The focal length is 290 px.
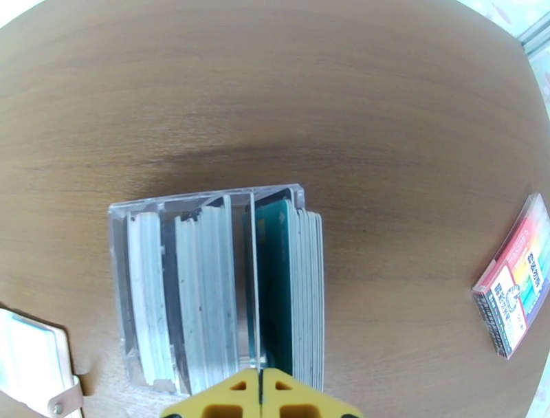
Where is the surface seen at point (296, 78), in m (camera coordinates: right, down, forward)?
(0.019, -0.109, 0.192)

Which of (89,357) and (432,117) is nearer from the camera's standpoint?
(89,357)

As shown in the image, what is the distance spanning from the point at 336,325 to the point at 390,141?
0.137 meters

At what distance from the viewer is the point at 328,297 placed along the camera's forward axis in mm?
186

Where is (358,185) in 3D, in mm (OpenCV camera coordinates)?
(59, -29, 190)

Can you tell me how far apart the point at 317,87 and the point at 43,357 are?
0.317 metres

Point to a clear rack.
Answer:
(206, 197)

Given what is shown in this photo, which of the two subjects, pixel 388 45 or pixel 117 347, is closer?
pixel 117 347

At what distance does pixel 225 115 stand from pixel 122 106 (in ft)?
0.273

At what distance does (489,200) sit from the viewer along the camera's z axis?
0.196 metres

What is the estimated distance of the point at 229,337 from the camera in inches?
4.60

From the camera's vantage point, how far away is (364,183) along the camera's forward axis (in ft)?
0.626

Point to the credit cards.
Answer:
(285, 282)

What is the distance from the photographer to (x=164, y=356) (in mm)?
120

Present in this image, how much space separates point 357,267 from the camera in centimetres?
18.8

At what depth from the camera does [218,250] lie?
11.9 centimetres

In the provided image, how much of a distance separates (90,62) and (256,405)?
27.7 centimetres

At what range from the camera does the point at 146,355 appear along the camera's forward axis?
120mm
